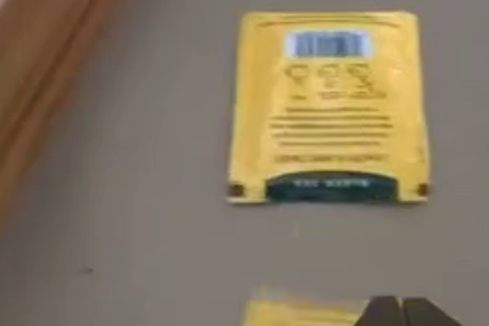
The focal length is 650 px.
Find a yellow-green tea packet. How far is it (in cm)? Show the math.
Position in the image: (330, 144)
Opposite edges: (235, 107), (422, 107)
Apparent span = 422 − 235 = 187 px
Real span ≈ 6.4 cm
Depth = focal length × real span ÷ apparent span = 650 × 6.4 ÷ 187 = 22.2 cm
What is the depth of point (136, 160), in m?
0.21
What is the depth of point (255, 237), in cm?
20.5
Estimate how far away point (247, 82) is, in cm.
22.5
